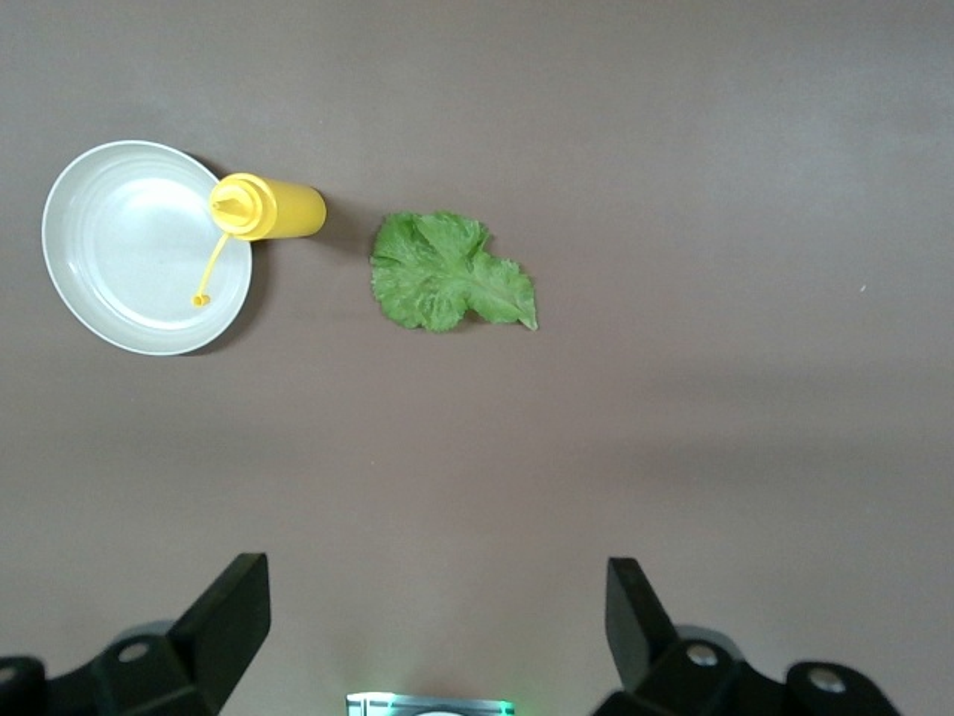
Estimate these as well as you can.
Pointing the TCP at the yellow squeeze bottle near (269, 209) means moving it in the image up.
Taken left-right from the claw, the yellow squeeze bottle near (269, 209) is located 13.9 centimetres left.
Only counting the approach direction, the yellow squeeze bottle near (269, 209) is forward of the fingertip plane by 26.8 centimetres.
Straight-line range from the fingertips to the lettuce leaf near (447, 276): 40.5 centimetres.
